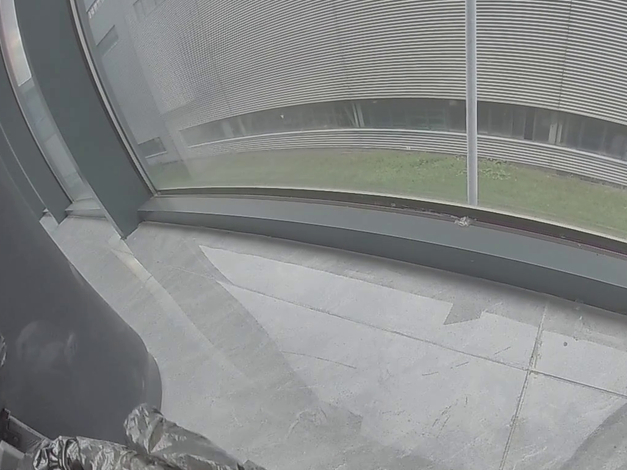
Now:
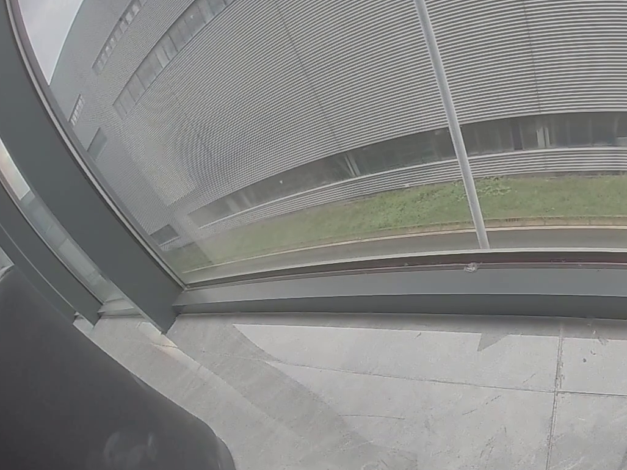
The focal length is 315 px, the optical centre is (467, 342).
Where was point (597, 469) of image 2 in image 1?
[560, 462]
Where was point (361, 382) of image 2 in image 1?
[316, 320]
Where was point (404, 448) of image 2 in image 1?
[349, 400]
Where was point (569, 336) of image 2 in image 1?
[553, 316]
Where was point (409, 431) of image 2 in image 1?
[359, 383]
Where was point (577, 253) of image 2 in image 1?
[578, 233]
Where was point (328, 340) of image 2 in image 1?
[291, 270]
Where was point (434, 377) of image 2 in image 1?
[398, 330]
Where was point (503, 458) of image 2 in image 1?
[459, 432]
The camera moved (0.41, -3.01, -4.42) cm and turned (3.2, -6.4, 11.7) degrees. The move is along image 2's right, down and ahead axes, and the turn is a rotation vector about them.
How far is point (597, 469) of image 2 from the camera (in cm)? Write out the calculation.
Match in image 1: (560, 462)
Lens distortion: too large to triangulate
Depth ≈ 32.3 cm
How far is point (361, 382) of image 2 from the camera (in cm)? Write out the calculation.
Match in image 1: (316, 320)
Lens distortion: too large to triangulate
Depth ≈ 45.9 cm
